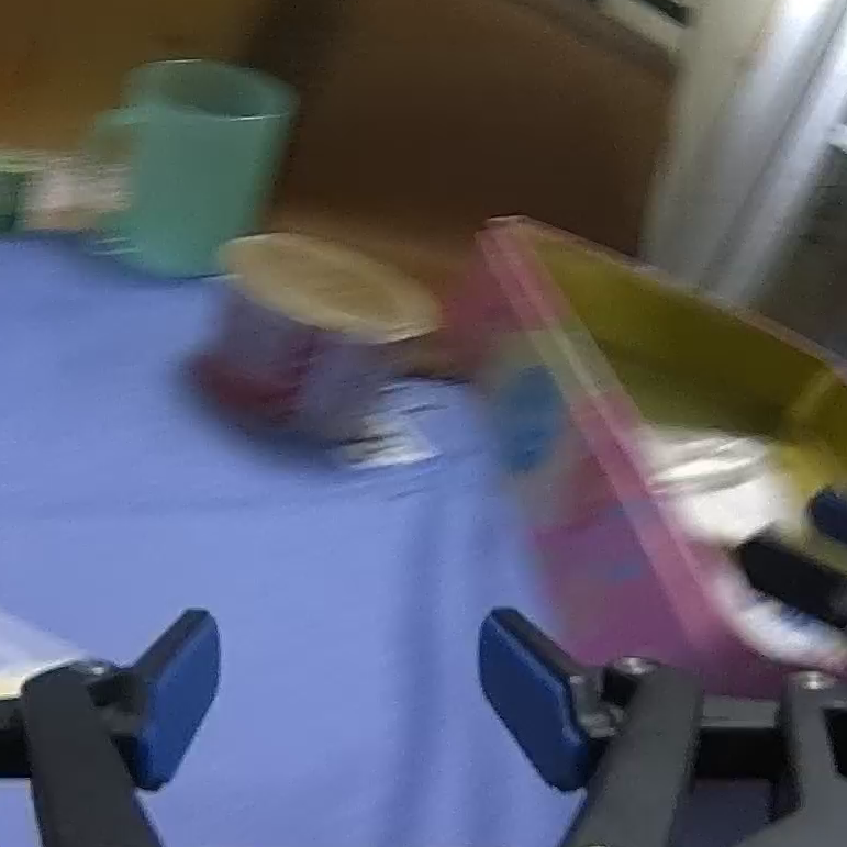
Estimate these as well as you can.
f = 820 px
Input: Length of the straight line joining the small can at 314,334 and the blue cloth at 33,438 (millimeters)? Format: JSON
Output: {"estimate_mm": 111}
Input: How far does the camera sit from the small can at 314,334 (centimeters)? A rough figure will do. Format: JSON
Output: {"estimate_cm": 31}
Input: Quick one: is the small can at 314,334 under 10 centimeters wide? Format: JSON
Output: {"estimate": true}
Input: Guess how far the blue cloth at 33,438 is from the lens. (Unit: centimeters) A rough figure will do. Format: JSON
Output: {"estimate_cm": 27}
